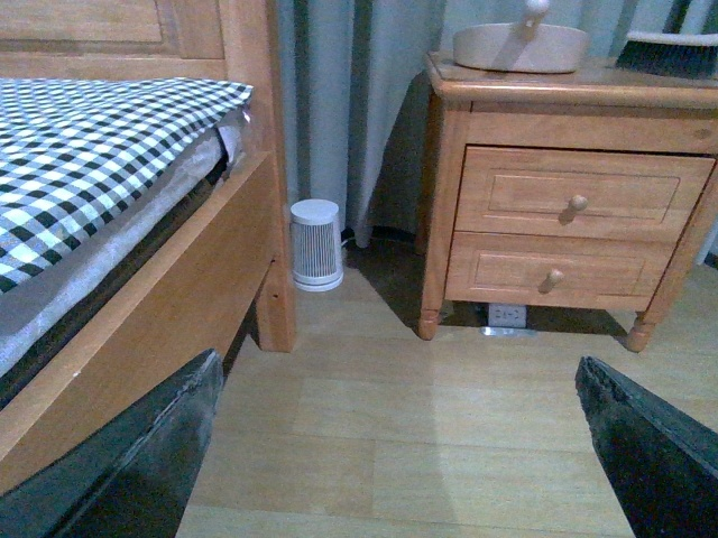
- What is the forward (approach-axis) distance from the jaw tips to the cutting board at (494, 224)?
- not visible
